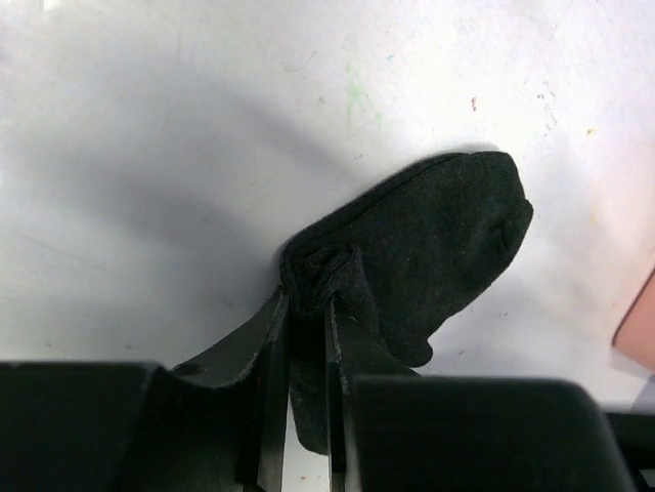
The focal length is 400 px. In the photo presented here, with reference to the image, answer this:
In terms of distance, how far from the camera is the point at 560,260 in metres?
0.273

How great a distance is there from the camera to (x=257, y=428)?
0.071 m

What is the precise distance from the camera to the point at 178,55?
0.353 feet

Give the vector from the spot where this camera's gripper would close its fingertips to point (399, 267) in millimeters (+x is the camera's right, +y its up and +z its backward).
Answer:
(38, 10, -25)

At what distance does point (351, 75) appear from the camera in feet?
0.449

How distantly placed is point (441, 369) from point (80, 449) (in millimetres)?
237

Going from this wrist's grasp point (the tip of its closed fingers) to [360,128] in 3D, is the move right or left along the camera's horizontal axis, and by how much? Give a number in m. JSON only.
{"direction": "right", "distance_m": 0.019}

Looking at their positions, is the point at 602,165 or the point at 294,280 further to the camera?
the point at 602,165

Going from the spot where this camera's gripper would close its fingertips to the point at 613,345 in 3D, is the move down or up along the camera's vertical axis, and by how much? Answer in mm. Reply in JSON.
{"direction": "down", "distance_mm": 82}

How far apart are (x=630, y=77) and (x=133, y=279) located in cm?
28.5

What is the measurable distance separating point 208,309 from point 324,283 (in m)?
0.042

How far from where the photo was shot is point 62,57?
9.5 cm

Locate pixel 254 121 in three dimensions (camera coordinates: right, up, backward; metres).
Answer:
(-0.022, 0.040, -0.125)

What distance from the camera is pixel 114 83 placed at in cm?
10.2

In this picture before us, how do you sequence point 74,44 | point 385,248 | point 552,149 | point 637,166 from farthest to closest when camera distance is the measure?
point 637,166 > point 552,149 > point 385,248 > point 74,44

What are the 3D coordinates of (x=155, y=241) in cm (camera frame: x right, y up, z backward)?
(-5.3, 0.2, -12.3)

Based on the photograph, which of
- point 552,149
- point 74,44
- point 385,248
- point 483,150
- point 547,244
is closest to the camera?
point 74,44

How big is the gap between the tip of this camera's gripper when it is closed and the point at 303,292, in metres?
0.005

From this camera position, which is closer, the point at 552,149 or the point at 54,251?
the point at 54,251

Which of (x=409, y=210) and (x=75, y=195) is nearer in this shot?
(x=75, y=195)

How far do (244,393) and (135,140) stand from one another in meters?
0.082

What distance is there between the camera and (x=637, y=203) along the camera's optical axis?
1.004 ft

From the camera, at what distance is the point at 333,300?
12.8 centimetres

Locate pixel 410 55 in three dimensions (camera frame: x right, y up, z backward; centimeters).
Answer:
(3.1, 7.1, -14.6)

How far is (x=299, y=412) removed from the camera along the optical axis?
0.539 feet

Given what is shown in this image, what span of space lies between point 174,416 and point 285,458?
0.576ft

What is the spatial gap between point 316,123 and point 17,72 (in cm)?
8.2
